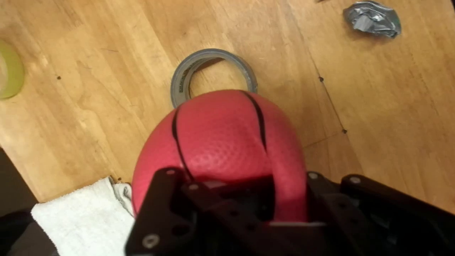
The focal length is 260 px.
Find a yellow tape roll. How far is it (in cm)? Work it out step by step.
Location: (11, 67)
Endpoints: (12, 47), (12, 96)
Apparent size = 96 − 47 = 49 px
Physical size ≈ 6.7 cm
Depth = focal length × physical size / apparent size = 260 × 6.7 / 49 = 35.6 cm
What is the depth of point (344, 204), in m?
0.098
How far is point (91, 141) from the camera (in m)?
0.369
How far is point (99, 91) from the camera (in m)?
0.350
